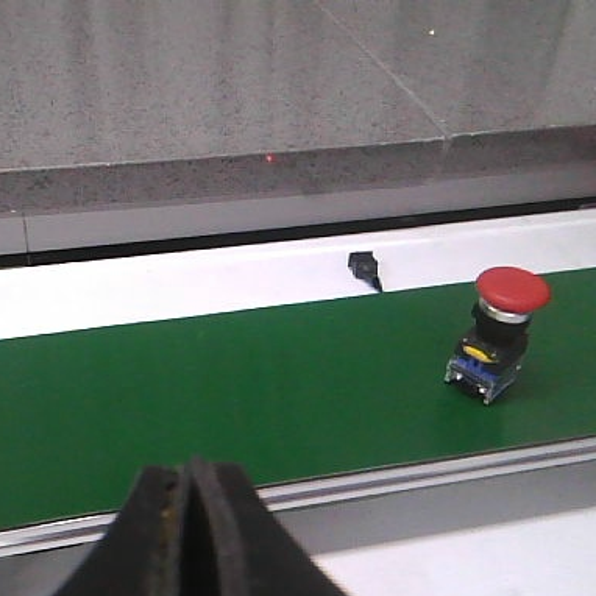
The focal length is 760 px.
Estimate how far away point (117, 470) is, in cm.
41.6
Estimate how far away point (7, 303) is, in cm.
63.5
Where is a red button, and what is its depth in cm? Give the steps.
Location: (512, 289)
Edges: (479, 290), (549, 290)
Size in the image = 549 − 479 = 70 px
Physical size ≈ 3.7 cm
Depth = focal length × physical size ÷ size in the image = 760 × 3.7 ÷ 70 = 40.2 cm
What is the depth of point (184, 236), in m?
0.697
